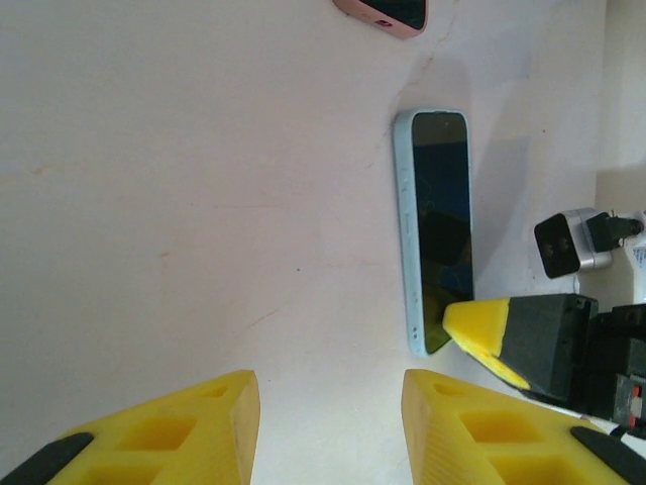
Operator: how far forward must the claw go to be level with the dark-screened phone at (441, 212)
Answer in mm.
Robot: approximately 160 mm
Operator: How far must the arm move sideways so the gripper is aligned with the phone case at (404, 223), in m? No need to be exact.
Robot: 0.04 m to the right
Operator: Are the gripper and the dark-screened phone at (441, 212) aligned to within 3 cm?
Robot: no
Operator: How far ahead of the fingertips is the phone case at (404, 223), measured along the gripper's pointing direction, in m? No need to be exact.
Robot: approximately 0.14 m
